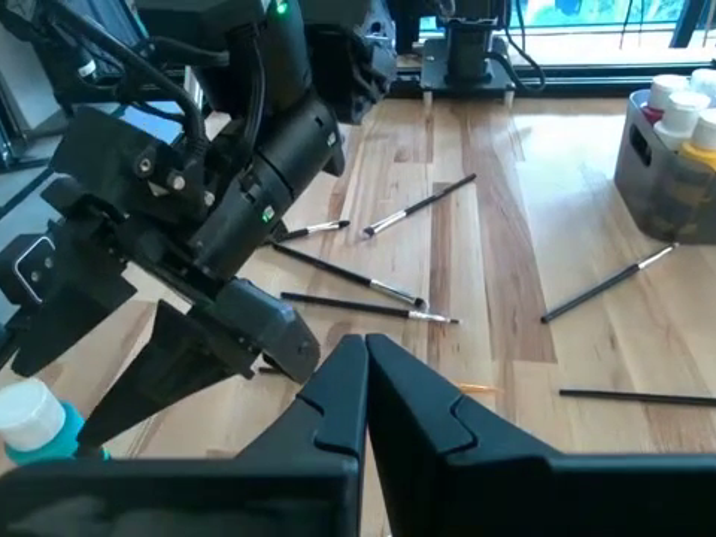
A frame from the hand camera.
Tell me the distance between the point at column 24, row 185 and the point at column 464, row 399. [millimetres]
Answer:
approx. 2658 mm
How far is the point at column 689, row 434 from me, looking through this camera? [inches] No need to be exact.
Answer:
approx. 12 in
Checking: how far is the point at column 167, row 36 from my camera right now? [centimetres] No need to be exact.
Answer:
approx. 20 cm
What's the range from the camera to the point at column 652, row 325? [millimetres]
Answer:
approx. 361 mm
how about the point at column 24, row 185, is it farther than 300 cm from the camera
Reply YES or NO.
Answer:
NO
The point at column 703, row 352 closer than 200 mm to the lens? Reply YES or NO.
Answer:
NO
